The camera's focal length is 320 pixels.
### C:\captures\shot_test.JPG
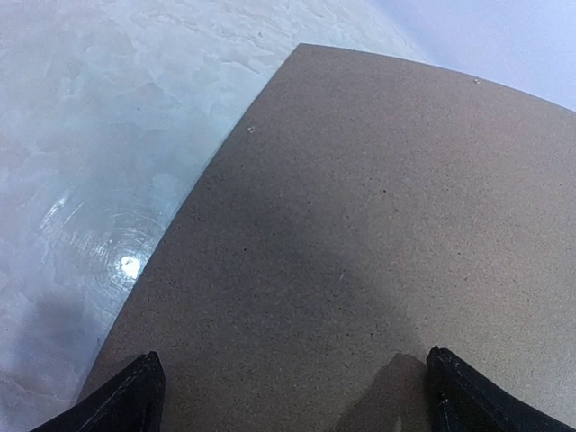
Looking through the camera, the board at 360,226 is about 12 cm away.
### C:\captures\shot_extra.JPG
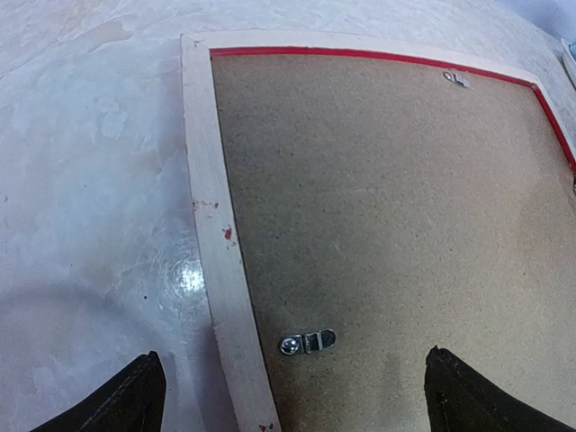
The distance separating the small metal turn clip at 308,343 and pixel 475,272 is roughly 11 cm.
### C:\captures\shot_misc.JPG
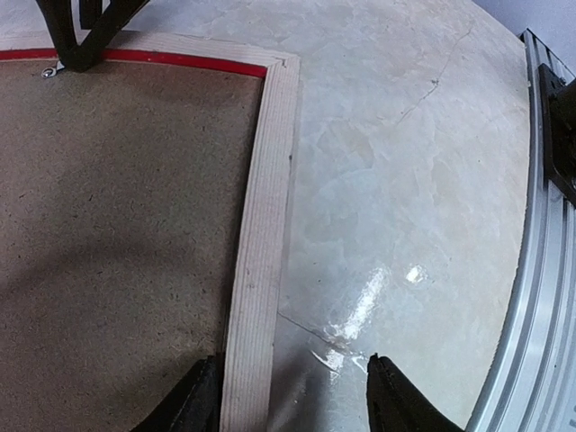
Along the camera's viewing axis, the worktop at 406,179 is 15 cm out.
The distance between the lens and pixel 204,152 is 12 cm.
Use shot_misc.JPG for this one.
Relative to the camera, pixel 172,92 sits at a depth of 13 cm.
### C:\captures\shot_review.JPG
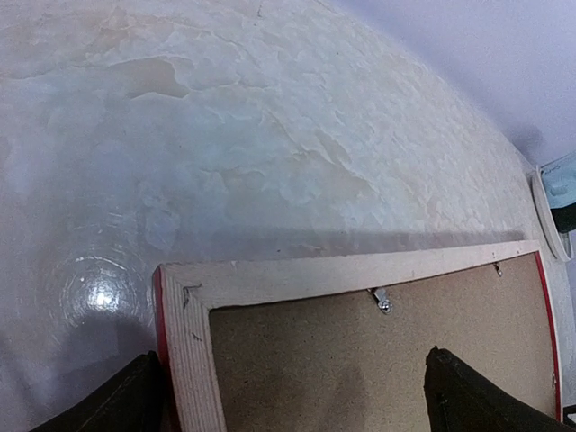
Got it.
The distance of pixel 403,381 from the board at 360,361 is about 4 cm.
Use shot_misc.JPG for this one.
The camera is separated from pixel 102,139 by 12 cm.
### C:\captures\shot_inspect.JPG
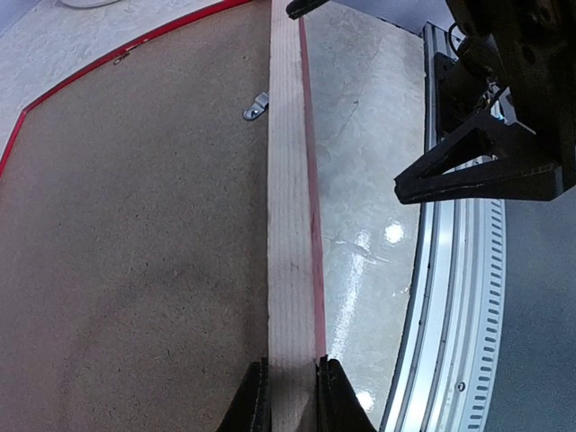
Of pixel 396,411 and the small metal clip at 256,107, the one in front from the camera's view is the small metal clip at 256,107.
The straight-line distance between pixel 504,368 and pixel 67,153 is 47 cm.
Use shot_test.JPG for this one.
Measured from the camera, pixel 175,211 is 14 cm away.
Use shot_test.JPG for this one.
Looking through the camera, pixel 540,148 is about 12 cm away.
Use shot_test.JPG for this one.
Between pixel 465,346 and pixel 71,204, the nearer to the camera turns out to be pixel 465,346.
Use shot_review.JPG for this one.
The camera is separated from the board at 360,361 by 13 cm.
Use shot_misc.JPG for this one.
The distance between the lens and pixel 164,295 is 10 cm.
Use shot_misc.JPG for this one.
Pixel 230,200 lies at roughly 12 cm from the camera.
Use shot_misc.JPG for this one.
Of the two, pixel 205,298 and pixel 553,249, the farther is pixel 553,249.
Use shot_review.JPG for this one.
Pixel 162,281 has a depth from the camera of 10 cm.
